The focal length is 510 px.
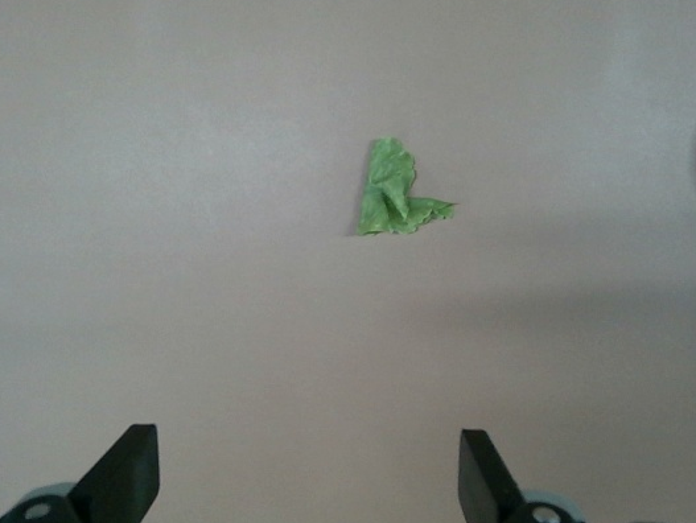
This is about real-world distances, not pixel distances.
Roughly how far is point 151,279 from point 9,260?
0.184 m

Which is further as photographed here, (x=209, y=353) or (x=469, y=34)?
(x=209, y=353)

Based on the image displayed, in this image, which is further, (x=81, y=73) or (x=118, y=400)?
(x=118, y=400)

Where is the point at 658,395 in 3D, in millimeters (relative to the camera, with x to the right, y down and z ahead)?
(356, 154, 588)

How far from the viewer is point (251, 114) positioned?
58.1 cm

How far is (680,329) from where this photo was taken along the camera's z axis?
57.7 centimetres

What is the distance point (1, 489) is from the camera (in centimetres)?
66.9

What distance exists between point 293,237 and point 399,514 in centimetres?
36.4

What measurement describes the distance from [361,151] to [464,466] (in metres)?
0.469

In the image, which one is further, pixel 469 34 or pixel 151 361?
pixel 151 361

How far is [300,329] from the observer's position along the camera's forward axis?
23.98 inches

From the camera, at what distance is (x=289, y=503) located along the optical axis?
639 millimetres

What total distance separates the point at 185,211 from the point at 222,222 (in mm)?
46

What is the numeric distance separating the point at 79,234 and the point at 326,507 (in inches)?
17.85

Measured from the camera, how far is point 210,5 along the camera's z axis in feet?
1.868

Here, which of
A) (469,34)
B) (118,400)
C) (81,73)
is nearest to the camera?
(469,34)

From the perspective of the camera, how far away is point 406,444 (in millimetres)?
617

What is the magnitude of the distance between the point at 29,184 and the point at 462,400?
0.582 m

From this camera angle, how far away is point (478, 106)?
0.562 metres

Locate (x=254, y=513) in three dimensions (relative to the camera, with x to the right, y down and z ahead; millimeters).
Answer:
(-119, 319, 644)

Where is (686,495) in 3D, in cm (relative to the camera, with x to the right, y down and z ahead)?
(39.6, 27.5, 59.9)

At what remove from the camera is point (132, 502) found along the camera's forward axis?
0.133 m

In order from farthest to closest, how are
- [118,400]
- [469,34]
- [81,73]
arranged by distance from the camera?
[118,400], [81,73], [469,34]
